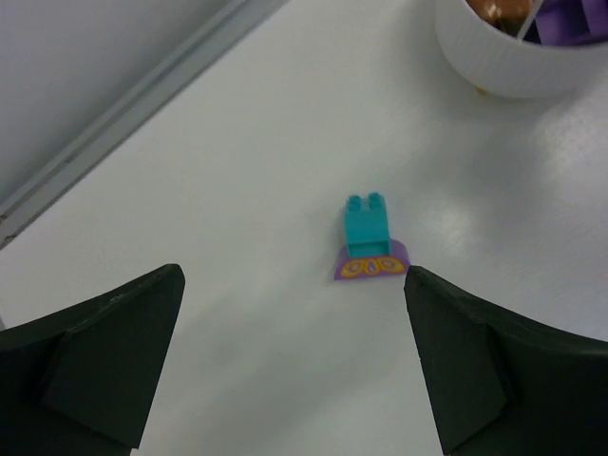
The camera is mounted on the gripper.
What's the distance to point (409, 200) from the camera position? No need to be exact.
about 32 centimetres
Find the depth of point (541, 294). No need to be exact.
about 29 centimetres
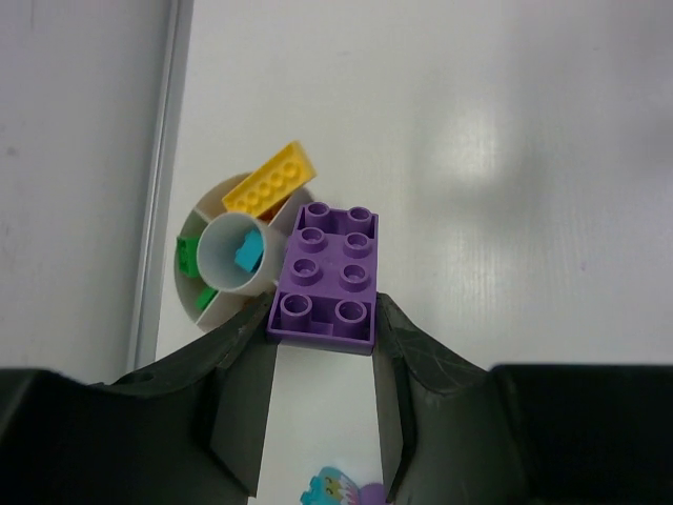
What's the distance to point (88, 377) from the camera position? No need to be exact.
about 47 centimetres
Find the depth of point (453, 329). No need to be exact.
about 37 centimetres
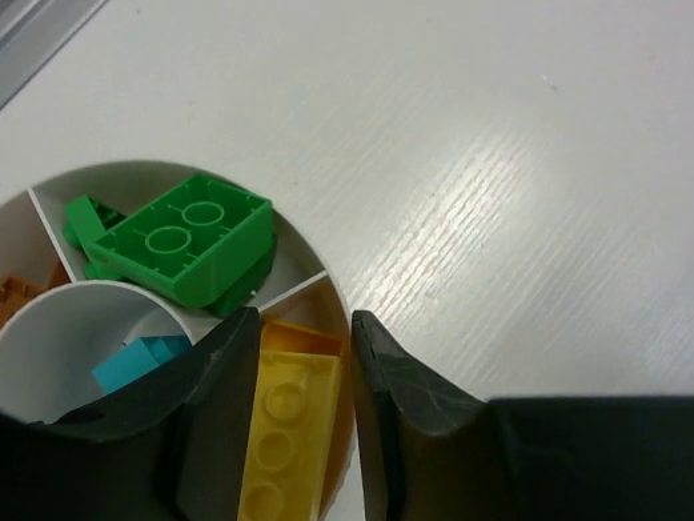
What's the distance to point (378, 516) from the camera position? No need to be exact.
about 9 centimetres
Find the depth of point (473, 260). No need to be exact.
about 26 centimetres
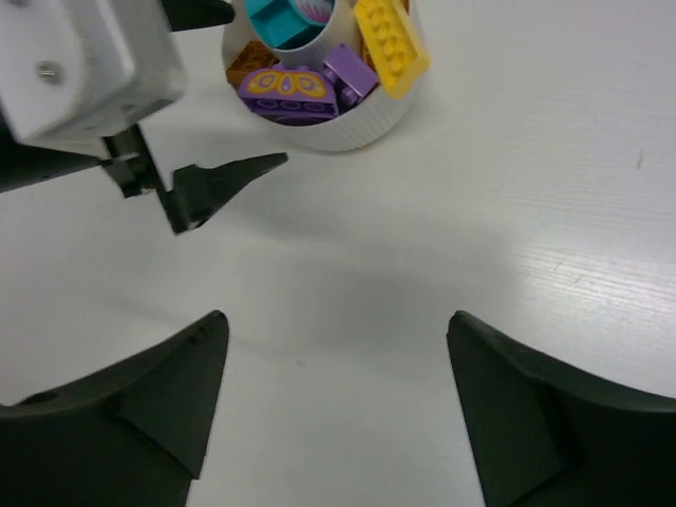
What's the distance to point (105, 97) from the camera position? No need to be exact.
about 12 centimetres
Find the depth of point (364, 222). No need to be exact.
about 38 centimetres
